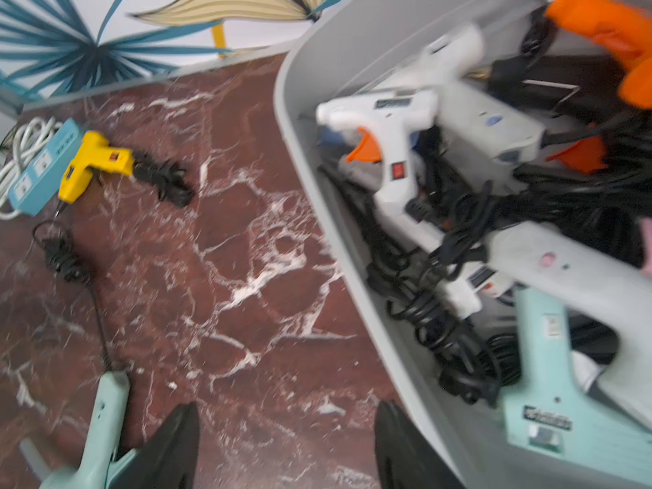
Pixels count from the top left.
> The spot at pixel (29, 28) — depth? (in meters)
0.425 meters.
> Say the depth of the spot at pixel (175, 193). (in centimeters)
38.7 centimeters.
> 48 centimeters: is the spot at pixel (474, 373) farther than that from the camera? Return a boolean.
False
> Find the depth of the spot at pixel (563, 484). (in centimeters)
25.5 centimeters.
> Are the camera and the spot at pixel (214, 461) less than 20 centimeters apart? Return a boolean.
False
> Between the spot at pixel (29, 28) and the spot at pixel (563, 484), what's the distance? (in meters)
0.801 meters.
